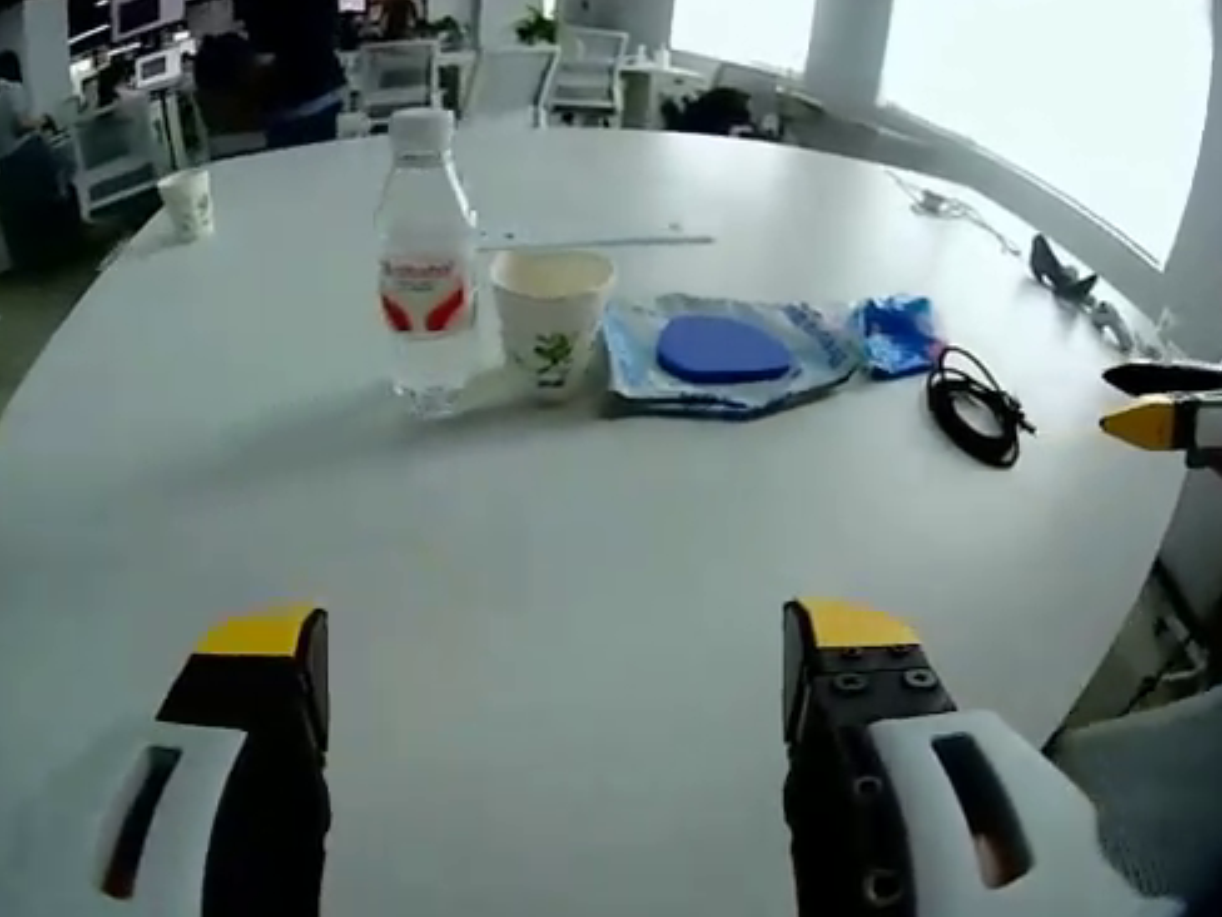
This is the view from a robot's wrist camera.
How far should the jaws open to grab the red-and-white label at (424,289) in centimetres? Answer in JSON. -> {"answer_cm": 4.7}
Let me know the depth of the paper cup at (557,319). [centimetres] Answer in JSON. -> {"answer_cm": 29.2}
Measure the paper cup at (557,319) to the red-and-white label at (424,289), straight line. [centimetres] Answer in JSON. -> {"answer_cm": 7.6}
